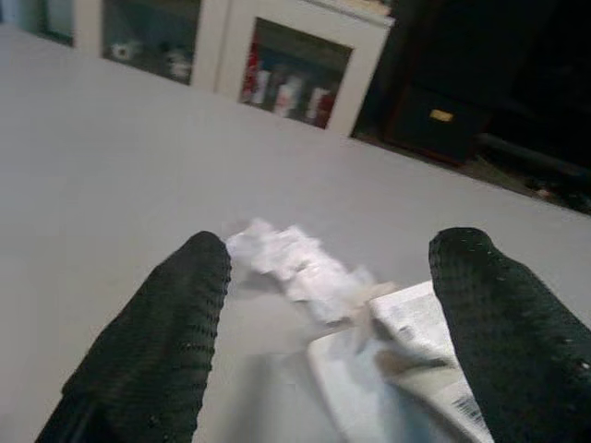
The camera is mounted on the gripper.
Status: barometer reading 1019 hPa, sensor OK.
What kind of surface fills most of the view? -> A plain, pale grey or white surface
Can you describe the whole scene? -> Two dark, textured gripper fingers reach in from the bottom over a pale surface. Near them lie a crumpled white piece of paper or tissue and a white item with printing on it. In the background there are white-framed cabinets with glass fronts and a dark area on the right.
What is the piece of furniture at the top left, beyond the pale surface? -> A white cabinet with glass-fronted doors
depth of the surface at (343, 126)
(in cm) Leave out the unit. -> 99.1
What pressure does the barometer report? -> The barometer reports 1019 hPa.
